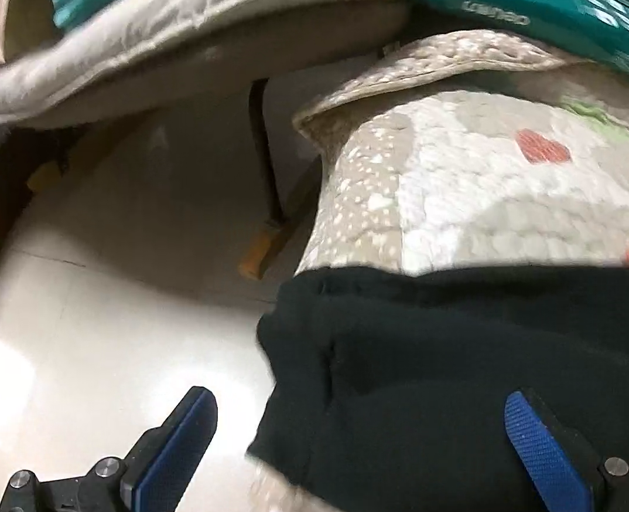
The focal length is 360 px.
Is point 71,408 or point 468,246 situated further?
point 71,408

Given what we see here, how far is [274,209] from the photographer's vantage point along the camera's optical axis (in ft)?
1.710

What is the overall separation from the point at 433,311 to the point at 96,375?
1.901ft

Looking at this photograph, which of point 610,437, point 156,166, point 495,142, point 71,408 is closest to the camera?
point 610,437

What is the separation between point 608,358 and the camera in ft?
0.351

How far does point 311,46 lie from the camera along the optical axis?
25.5cm

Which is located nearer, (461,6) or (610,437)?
(610,437)

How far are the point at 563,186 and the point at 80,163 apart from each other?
3.262 feet

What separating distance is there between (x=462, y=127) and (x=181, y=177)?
63.8cm

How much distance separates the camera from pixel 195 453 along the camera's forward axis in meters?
0.090

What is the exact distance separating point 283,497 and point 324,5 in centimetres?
32.2

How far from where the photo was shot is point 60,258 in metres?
0.629

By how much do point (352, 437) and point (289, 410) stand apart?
0.033 meters

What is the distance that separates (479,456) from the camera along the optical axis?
0.333 feet

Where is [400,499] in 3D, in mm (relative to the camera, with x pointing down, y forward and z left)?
(87, 106, -29)

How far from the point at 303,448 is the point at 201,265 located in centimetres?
50.9

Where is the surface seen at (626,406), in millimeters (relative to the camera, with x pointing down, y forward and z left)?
(57, 91, -120)

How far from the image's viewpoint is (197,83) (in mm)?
257

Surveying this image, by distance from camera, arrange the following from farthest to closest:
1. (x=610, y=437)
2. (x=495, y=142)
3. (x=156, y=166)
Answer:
(x=156, y=166) → (x=495, y=142) → (x=610, y=437)

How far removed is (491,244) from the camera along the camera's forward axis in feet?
0.566

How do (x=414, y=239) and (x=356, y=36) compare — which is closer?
(x=414, y=239)

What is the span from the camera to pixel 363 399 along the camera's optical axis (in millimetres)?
134

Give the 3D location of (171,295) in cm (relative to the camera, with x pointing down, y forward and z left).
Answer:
(6.2, 57.5, 24.4)
